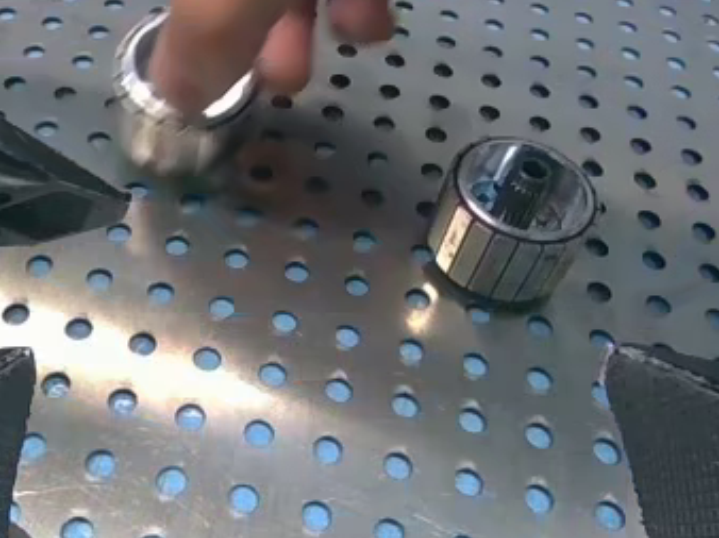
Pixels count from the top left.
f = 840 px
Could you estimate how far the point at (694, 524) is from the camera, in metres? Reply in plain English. The point at (694, 524) sits 0.091 m from the camera.
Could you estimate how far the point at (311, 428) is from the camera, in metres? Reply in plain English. The point at (311, 428) sits 0.186 m from the camera.
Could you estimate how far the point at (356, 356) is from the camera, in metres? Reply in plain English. The point at (356, 356) sits 0.200 m from the camera.
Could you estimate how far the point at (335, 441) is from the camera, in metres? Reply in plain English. The point at (335, 441) sits 0.186 m from the camera.
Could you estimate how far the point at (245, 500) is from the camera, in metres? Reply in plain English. The point at (245, 500) sits 0.173 m from the camera.
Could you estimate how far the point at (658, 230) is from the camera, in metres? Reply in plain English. The point at (658, 230) sits 0.248 m from the camera.
